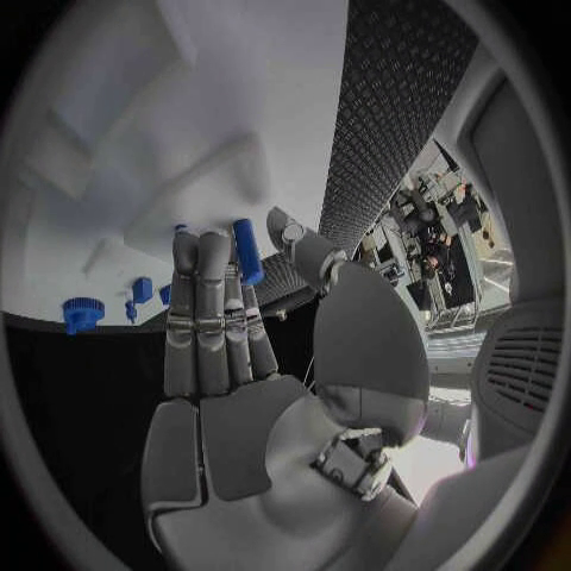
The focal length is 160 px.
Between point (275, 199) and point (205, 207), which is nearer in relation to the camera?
point (205, 207)

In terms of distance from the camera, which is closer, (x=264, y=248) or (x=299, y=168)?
(x=299, y=168)

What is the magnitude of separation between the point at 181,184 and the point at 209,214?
32 mm

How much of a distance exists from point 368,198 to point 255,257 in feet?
0.553

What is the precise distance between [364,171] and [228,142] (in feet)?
0.441

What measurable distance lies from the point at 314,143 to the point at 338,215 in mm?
129

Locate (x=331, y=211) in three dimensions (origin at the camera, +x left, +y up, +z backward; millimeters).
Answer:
(-63, 74, -187)

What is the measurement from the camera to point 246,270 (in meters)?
0.119

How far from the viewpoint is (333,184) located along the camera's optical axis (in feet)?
0.470

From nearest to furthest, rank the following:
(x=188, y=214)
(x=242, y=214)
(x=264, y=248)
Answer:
1. (x=188, y=214)
2. (x=242, y=214)
3. (x=264, y=248)

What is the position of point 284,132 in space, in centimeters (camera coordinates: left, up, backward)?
(-0.2, 7.0, -7.7)

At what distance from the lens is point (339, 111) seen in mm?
75

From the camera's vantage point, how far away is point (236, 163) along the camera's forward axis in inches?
3.24

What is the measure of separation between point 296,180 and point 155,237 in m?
0.117

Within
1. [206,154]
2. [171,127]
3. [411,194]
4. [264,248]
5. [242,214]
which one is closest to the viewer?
[171,127]

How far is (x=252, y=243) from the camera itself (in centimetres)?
12.3

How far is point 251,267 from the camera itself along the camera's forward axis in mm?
119

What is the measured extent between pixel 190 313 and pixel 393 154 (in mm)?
206

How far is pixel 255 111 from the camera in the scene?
6.1 centimetres

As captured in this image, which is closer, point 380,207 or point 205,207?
point 205,207

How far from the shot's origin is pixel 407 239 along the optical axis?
6.429 ft

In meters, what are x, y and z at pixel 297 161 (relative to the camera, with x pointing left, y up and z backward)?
(-0.012, 0.069, -0.099)

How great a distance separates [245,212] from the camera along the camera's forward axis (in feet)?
0.409
